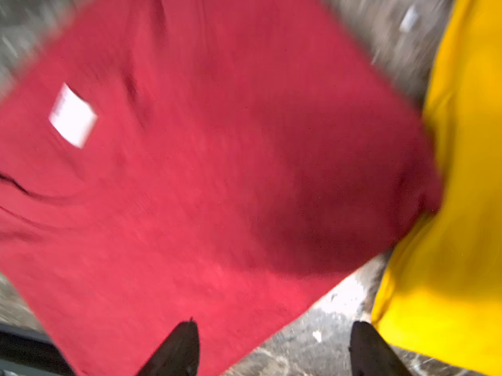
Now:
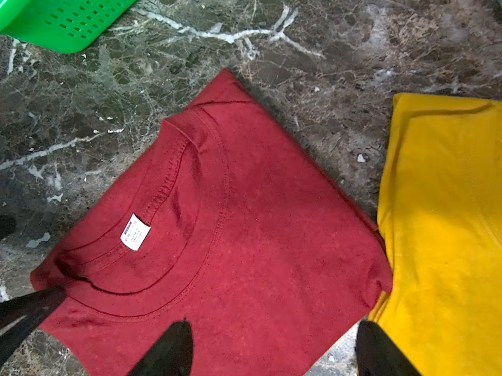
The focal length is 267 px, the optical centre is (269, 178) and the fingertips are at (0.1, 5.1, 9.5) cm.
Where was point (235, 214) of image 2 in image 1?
[214, 91]
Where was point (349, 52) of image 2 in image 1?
out of view
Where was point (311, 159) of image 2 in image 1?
[333, 14]
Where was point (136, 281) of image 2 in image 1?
[75, 181]
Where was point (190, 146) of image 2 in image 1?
out of view
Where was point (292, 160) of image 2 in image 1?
[303, 14]
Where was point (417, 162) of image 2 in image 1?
out of view
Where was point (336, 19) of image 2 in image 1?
out of view
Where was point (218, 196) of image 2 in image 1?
[189, 64]
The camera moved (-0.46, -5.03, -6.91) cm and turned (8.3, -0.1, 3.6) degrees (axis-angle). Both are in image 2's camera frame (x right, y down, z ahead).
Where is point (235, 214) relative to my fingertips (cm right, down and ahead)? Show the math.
Same point in image 1: (214, 91)
Lens distortion: small, but non-square pixels can throw off triangulation
Estimated depth ≈ 22.7 cm
Right of the camera ≈ -2.9 cm
Down from the camera ≈ 2.8 cm
Offset = (right, down, depth) - fingertips = (-2.9, 2.8, 22.7) - (0.1, 5.1, 9.5) = (-3.0, -2.3, 13.2) cm
Is that point where the fingertips would close? no
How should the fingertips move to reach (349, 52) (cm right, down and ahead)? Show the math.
Same point in image 1: out of view, so can't triangulate
Estimated depth ≈ 23.3 cm
Right of the camera ≈ 7.0 cm
Down from the camera ≈ -10.3 cm
Offset = (right, down, depth) - fingertips = (7.0, -10.3, 23.3) - (0.1, 5.1, 9.5) = (6.9, -15.4, 13.8) cm
Is that point where the fingertips would close? no
